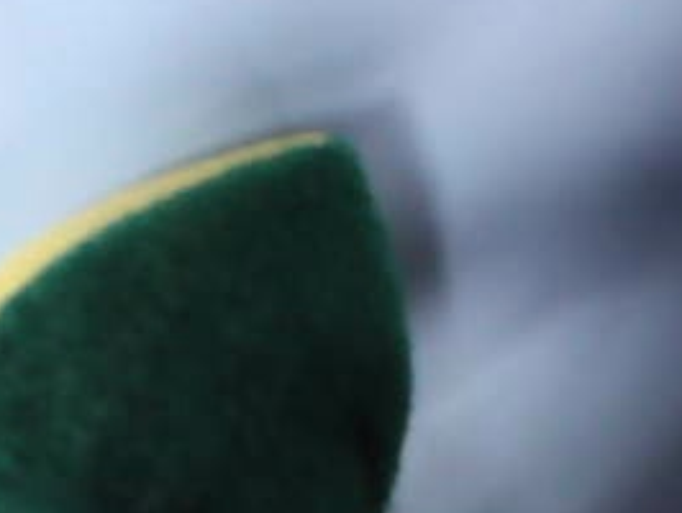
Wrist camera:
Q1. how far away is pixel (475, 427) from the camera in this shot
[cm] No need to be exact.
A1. 19 centimeters.

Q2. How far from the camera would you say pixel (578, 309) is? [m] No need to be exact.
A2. 0.19 meters.

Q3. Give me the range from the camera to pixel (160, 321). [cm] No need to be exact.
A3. 14 centimeters.

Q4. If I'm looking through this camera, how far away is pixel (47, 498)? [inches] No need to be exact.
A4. 6 inches.

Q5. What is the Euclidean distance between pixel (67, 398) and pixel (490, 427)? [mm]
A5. 79 millimeters.

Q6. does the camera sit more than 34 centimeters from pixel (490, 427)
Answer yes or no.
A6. No.

